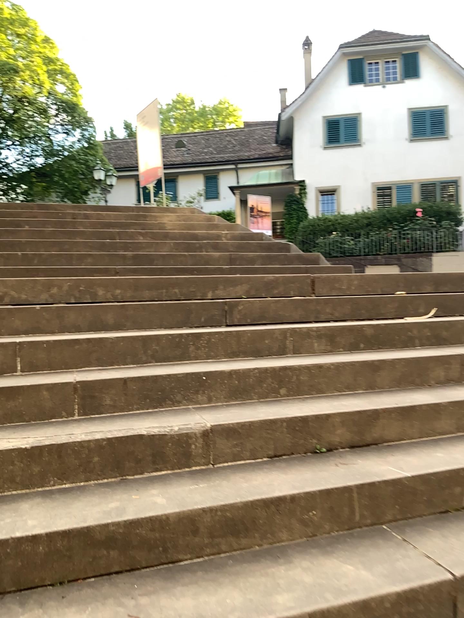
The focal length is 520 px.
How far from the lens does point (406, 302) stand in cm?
325

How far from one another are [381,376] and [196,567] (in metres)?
1.27

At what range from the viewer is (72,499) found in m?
1.54

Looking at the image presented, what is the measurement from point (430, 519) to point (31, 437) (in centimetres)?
135

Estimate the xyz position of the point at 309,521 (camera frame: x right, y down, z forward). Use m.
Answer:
(0.24, 0.67, 1.59)

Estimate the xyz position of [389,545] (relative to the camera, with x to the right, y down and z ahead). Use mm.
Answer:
(454, 700, 1489)

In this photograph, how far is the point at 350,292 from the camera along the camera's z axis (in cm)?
331

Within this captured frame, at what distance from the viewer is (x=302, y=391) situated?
2.24 meters

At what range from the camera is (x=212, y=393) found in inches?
88.0

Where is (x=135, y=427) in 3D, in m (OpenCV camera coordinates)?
(-0.34, 0.45, 1.87)

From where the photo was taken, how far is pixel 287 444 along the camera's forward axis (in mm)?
1941

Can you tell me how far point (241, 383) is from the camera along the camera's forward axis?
229cm

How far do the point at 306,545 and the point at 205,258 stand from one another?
11.1ft

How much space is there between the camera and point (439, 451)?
1.88m

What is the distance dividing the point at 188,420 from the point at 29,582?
0.75 m

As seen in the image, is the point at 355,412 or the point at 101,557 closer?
the point at 101,557

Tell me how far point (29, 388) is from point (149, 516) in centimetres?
94

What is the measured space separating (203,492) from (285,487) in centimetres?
25

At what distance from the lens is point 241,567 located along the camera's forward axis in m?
1.41
